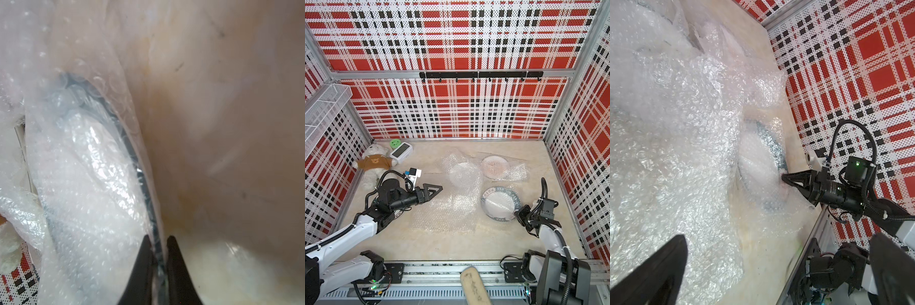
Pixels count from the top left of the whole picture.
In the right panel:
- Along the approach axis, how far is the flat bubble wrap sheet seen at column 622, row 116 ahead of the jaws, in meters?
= 0.147
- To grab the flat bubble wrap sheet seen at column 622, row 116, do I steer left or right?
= left
